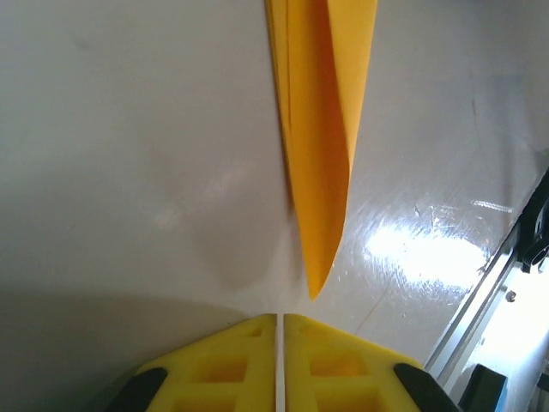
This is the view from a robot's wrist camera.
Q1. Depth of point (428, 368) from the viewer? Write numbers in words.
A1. Eight inches

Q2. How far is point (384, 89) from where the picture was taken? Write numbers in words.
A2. Four inches

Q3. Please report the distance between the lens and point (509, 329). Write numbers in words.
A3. Thirteen inches

